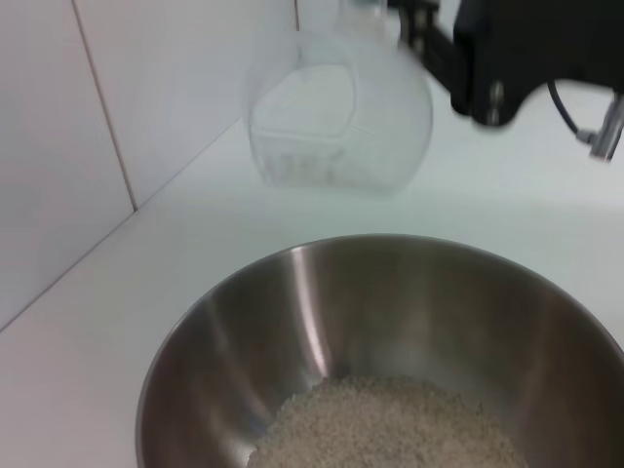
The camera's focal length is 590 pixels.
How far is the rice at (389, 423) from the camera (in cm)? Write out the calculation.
Physical size ≈ 12.7 cm
Opposite edges: (273, 423), (498, 423)
Apparent size = 498 - 273 = 225 px
Depth = focal length × physical size / apparent size = 590 × 12.7 / 225 = 33.3 cm
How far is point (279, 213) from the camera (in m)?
0.55
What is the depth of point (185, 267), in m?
0.49
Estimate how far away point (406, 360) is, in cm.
36.9
